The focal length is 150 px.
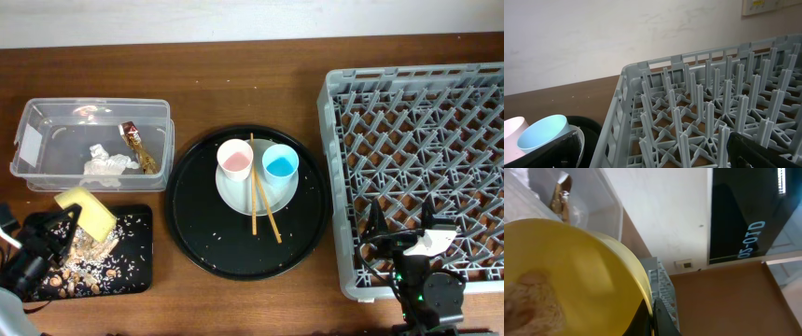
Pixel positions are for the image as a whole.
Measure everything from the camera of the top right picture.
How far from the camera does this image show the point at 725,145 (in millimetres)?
211

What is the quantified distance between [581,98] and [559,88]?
18.6 cm

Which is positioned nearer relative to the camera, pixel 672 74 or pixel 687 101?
pixel 687 101

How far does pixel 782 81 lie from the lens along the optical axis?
0.332 m

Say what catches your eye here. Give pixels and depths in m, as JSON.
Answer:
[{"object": "blue cup", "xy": [543, 133], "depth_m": 0.281}]

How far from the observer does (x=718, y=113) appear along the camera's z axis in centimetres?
32.6

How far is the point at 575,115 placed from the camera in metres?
0.438

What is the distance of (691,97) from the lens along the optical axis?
1.167 feet

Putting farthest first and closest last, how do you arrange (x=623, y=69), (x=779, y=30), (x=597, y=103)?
(x=779, y=30), (x=597, y=103), (x=623, y=69)

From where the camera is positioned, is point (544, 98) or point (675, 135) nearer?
point (675, 135)

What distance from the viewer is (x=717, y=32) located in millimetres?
574

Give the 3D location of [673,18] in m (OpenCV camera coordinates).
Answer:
(0.080, -0.236, 0.547)

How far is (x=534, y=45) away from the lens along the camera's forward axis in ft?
1.897

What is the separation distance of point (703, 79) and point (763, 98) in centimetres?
15.6

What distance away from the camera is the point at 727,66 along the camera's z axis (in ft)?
1.264

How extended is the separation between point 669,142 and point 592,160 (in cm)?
14.3

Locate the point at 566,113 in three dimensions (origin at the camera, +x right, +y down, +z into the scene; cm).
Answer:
(-26.2, 9.2, 45.9)

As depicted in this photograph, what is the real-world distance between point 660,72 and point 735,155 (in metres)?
0.361
